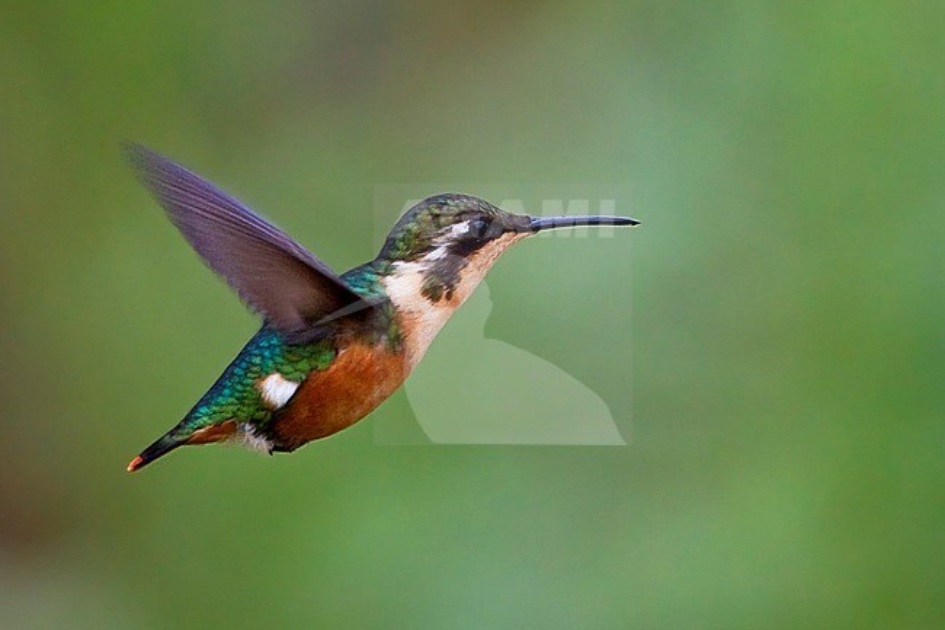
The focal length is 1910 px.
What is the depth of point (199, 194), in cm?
24.3
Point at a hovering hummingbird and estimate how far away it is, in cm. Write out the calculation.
Position in the image: (327, 310)
Edge pixels: (131, 463), (637, 223)
Size in pixels = sqrt((637 - 131)^2 + (463 - 223)^2) = 560 px
True size: about 7.5 cm
Distance = focal length * true size / size in pixels = 1910 * 7.5 / 560 = 25.6 cm
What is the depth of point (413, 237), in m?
0.26
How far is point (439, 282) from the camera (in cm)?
25.1
